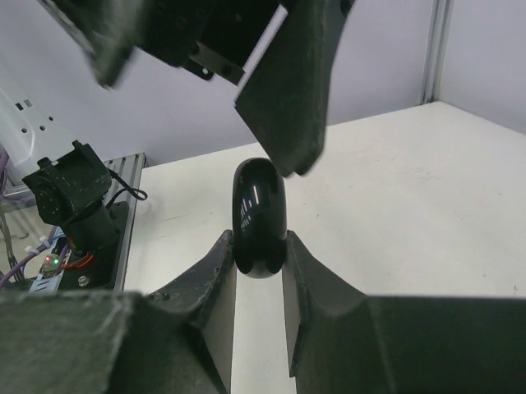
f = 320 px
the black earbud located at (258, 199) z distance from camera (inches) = 4.8
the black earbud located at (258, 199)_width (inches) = 0.8
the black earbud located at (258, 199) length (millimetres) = 47
